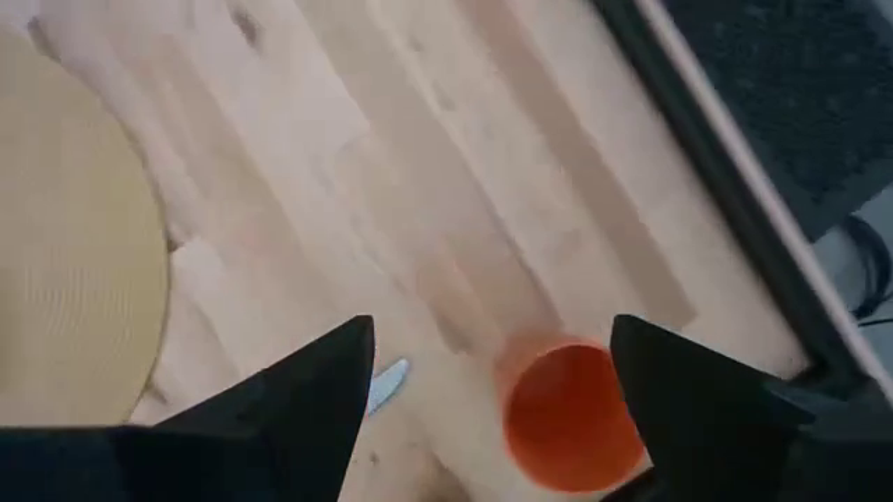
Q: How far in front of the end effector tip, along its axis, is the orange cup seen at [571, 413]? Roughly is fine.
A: Around 0.12 metres
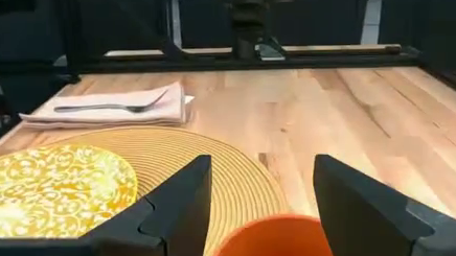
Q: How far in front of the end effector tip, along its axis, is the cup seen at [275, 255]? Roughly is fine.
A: Around 0.05 metres
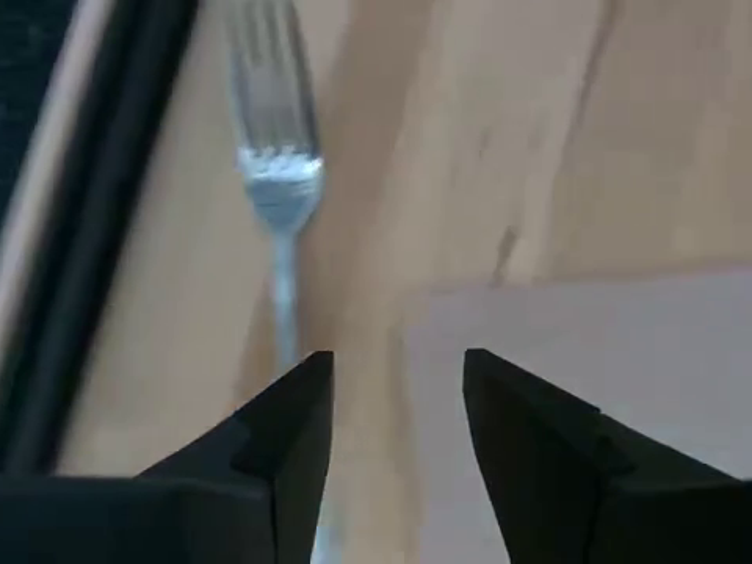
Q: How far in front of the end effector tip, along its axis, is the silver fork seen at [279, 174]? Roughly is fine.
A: Around 0.08 metres
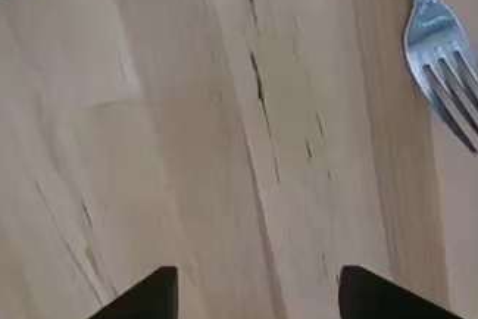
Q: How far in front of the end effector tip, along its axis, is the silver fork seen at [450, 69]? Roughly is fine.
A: Around 0.13 metres
